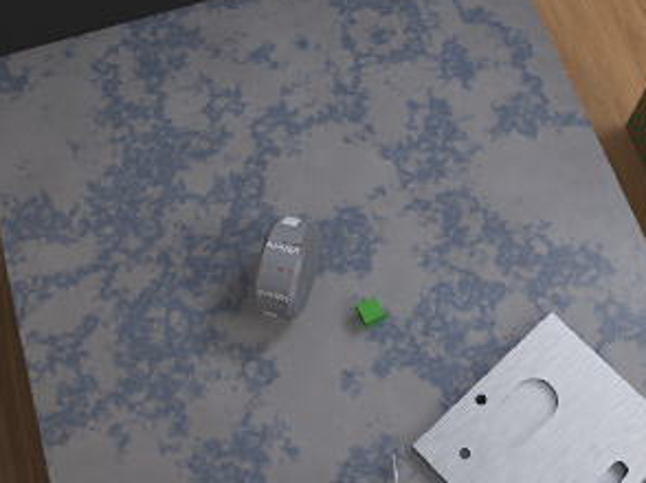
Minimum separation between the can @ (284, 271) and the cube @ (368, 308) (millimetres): 43 mm
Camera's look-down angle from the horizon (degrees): 67 deg
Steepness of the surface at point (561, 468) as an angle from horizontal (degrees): 0 deg
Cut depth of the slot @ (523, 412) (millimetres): 7 mm
